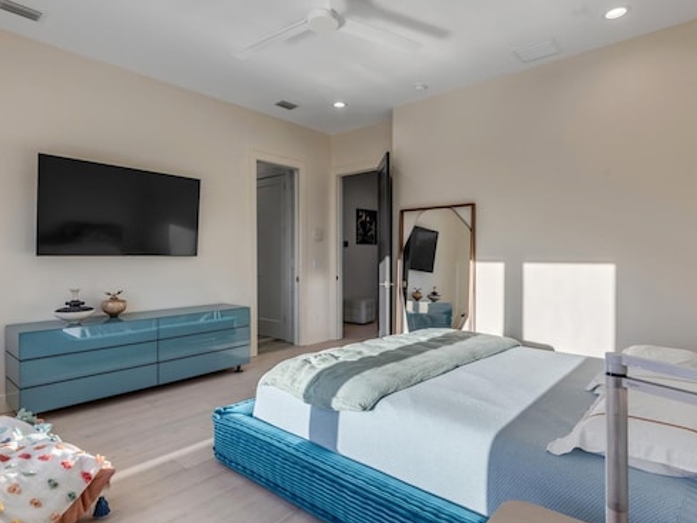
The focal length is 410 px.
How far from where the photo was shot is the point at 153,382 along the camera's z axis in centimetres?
344

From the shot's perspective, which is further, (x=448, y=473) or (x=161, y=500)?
(x=161, y=500)

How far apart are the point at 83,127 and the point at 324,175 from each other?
2861mm

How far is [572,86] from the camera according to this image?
344cm

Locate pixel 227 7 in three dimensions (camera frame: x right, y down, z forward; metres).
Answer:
(-0.81, -1.70, 2.70)

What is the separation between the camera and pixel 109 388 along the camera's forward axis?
3169 mm

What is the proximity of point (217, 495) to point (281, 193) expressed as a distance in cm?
412

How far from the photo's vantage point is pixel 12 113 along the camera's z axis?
9.90 ft

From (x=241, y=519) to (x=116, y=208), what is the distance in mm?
2713

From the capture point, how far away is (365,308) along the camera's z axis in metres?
6.82

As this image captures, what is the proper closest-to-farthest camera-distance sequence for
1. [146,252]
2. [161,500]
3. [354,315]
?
[161,500]
[146,252]
[354,315]

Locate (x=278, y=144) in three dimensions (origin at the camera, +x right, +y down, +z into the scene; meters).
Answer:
(-0.85, -1.42, 4.95)

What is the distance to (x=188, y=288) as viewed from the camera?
4.11 m

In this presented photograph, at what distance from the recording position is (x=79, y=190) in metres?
3.22

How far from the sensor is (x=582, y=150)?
340 centimetres

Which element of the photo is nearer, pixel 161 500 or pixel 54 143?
pixel 161 500

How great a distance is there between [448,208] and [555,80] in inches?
55.7

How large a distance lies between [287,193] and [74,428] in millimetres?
3521

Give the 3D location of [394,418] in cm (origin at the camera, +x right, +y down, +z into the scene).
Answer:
(18, 64, 170)

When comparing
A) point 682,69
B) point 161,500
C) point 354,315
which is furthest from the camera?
point 354,315

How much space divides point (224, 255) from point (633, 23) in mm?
4018

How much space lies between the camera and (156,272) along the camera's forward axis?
3.87 m
